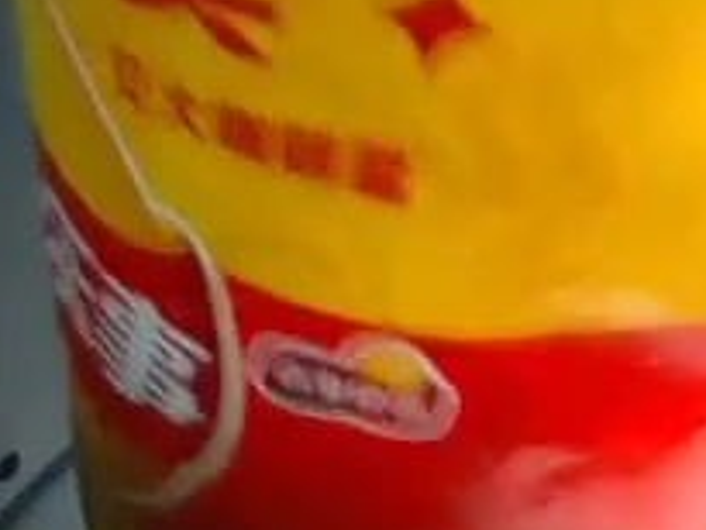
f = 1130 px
The camera is separated from the point at column 346, row 232 by 2.4 in.
The distance between the camera and the point at column 387, row 421 comes out to 2.8 in.
The depth of the point at column 105, row 29 is 2.4 in.
The photo places the point at column 439, row 466 at a depth of 2.8 in.
The vector from the point at column 642, row 428 to the point at column 439, row 466 has a length of 0.5 in.
Between the point at column 105, row 29 and the point at column 566, row 345, the distance is 1.2 in.
